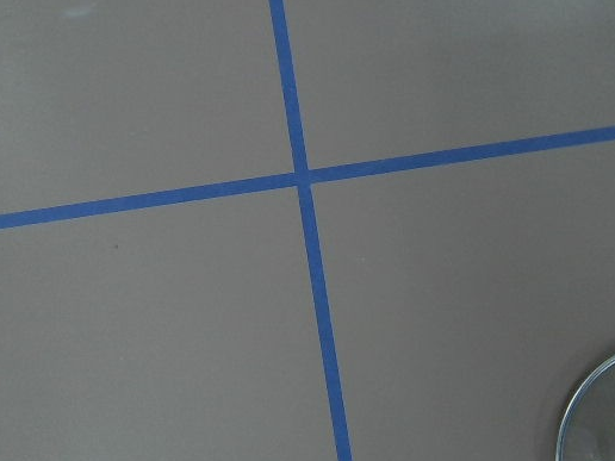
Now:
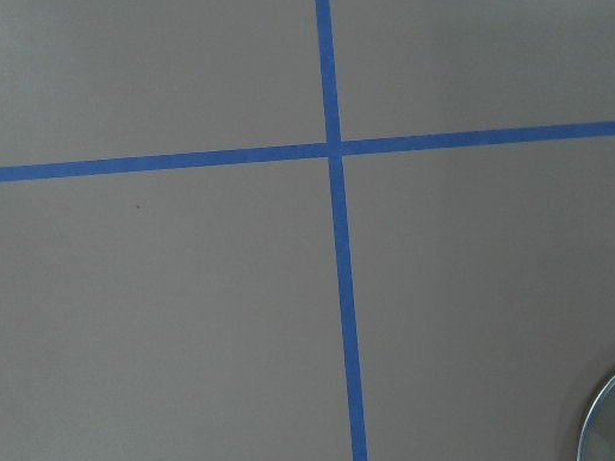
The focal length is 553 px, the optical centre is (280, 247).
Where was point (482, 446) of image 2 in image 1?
[464, 454]
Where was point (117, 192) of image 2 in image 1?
[95, 233]
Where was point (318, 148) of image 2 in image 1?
[287, 178]
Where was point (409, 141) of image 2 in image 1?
[374, 165]
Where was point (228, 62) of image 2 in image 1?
[194, 101]
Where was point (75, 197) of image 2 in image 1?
[55, 241]
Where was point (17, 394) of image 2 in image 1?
[12, 436]
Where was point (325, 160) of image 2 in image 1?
[295, 189]
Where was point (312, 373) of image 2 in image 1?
[296, 395]
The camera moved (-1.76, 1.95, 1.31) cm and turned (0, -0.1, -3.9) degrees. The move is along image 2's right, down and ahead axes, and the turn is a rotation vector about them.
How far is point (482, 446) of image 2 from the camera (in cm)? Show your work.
In image 1: (464, 454)
Lens distortion: small
Corrected for the turn = (464, 454) rotated by (0, 0.1, 3.9) degrees = (451, 466)
Disparity in x = 451 − 482 = -31 px
Pixels from centre = 451 − 280 = 171 px
Depth = (focal length × move right − pixels from centre × move ahead) ÷ disparity = (553 × (-1.76) − 171 × 1.31) ÷ (-31) = (-973.28 − 224.01) ÷ (-31) = -1197.29 ÷ (-31) = 38.6 cm
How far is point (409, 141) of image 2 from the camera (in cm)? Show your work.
In image 1: (374, 165)
Lens distortion: small
Corrected for the turn = (374, 165) rotated by (0, 0.1, 3.9) degrees = (380, 172)
Disparity in y = 172 − 141 = 31 px
Pixels from centre = 172 − 247 = -75 px
Depth = (focal length × move down − pixels from centre × move ahead) ÷ disparity = (553 × 1.95 − (-75) × 1.31) ÷ 31 = (1078.35 − (-98.25)) ÷ 31 = 1176.6 ÷ 31 = 38.0 cm
